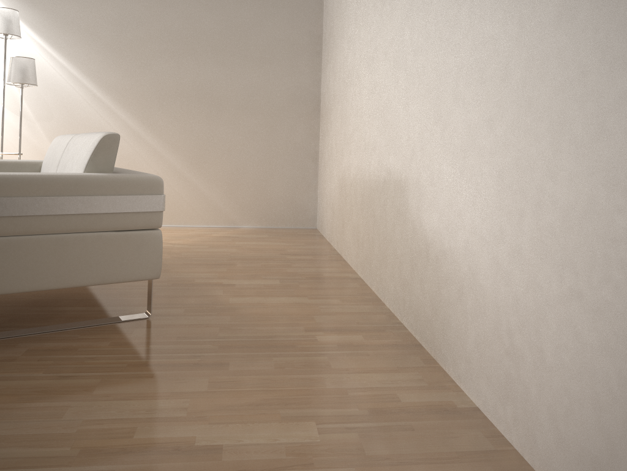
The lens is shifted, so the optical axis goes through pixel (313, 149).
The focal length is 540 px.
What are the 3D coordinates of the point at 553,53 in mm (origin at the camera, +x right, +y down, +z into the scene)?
(519, -207, 1158)

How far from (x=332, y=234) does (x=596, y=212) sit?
303cm

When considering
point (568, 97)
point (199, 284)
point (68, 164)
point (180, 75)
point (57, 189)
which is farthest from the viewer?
point (180, 75)

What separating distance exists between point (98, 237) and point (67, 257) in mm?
121

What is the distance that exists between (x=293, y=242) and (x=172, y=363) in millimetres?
2349

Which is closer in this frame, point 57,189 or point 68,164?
point 57,189

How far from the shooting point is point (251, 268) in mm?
3104

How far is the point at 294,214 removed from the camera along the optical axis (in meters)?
4.77

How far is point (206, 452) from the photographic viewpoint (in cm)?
121

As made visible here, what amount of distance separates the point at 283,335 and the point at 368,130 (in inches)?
50.0

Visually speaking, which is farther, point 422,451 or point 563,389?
point 422,451

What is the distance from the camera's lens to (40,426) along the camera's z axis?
4.26ft

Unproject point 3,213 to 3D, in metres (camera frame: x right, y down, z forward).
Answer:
(-1.01, 0.21, 1.75)

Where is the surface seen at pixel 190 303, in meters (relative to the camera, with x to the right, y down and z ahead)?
(-0.54, 0.68, 2.36)

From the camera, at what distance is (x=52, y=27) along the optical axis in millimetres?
4518

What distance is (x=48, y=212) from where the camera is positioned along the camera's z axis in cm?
182

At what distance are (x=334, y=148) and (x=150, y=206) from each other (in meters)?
2.13

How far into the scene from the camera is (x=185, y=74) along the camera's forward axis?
4.66m

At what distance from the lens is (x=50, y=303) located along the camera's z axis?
230 centimetres

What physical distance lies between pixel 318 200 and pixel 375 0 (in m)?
2.29

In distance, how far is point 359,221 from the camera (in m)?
3.04

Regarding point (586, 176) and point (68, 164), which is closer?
point (586, 176)

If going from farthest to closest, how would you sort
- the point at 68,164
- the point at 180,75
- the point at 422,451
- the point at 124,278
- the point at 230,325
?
the point at 180,75 > the point at 68,164 > the point at 230,325 > the point at 124,278 > the point at 422,451
